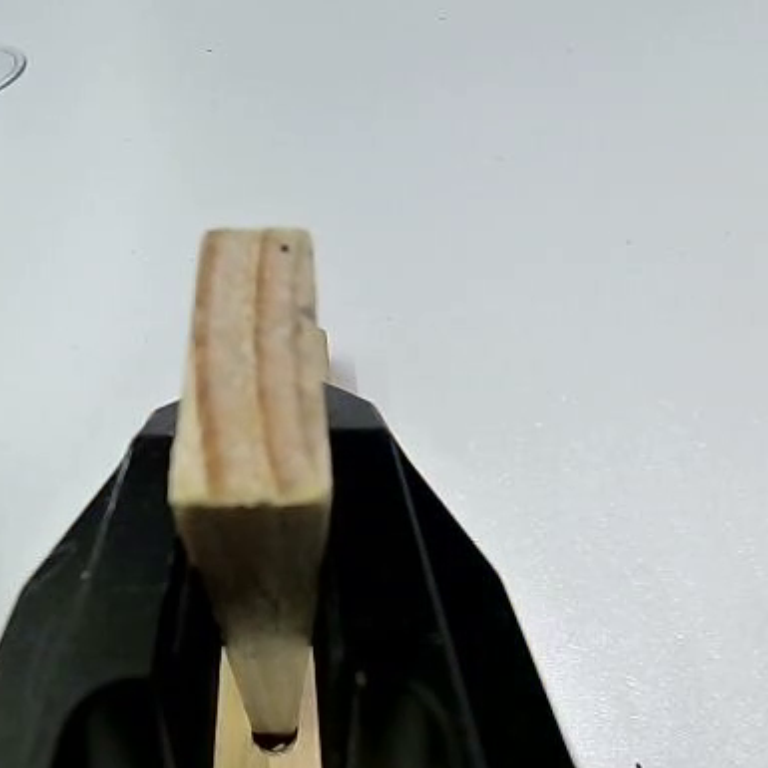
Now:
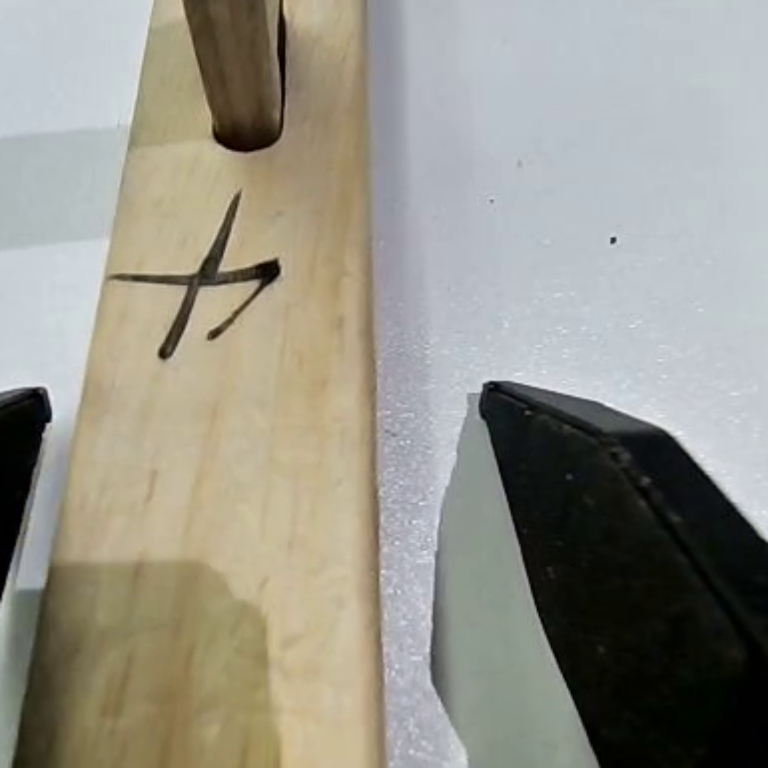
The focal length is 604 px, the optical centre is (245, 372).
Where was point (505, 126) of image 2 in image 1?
hidden
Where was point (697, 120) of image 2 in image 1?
[456, 385]
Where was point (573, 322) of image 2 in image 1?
hidden
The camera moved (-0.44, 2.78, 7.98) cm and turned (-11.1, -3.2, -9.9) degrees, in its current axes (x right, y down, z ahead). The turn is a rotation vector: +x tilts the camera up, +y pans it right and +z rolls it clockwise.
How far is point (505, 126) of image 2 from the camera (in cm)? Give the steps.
Same point in image 1: hidden, so can't triangulate
Depth ≈ 12.2 cm
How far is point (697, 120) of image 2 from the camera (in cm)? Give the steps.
Same point in image 1: (456, 385)
Lens distortion: small
With the camera's turn undone = (456, 385) rotated by (11.1, 3.2, 9.9) degrees = (501, 307)
Shift in x = 501 - 697 = -196 px
Pixels from centre = 501 - 245 = 256 px
Depth = (focal length × move right - pixels from centre × move ahead) / shift = (604 × (-0.44) - 256 × 7.98) / (-196) = (-265.76 - 2042.88) / (-196) = -2308.64 / (-196) = 11.8 cm
